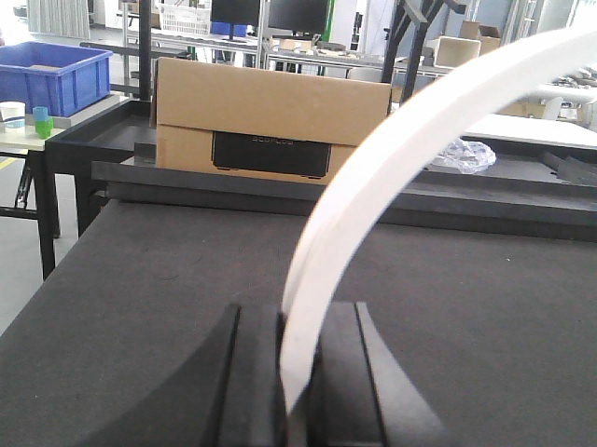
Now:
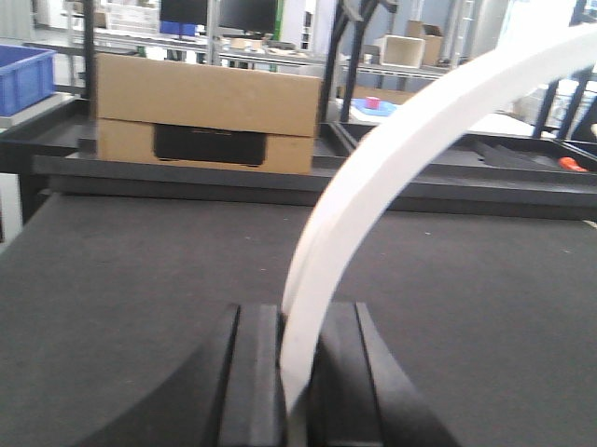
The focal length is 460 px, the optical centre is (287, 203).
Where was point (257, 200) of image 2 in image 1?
hidden
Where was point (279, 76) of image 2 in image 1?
[347, 83]
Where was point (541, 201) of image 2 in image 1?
out of view
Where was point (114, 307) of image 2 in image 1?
[174, 331]
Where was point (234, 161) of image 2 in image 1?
[295, 172]
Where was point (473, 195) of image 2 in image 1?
[554, 215]
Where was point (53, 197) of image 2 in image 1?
[111, 204]
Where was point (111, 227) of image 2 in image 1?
[168, 239]
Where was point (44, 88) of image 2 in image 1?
[101, 88]
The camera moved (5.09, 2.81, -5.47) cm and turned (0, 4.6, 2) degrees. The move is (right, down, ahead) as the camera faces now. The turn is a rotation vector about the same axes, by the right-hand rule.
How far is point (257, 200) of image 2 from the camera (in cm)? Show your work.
In image 1: hidden, so can't triangulate
Depth ~ 100.6 cm
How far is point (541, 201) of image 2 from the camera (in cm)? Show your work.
In image 1: out of view, so can't triangulate
Depth ~ 111.3 cm
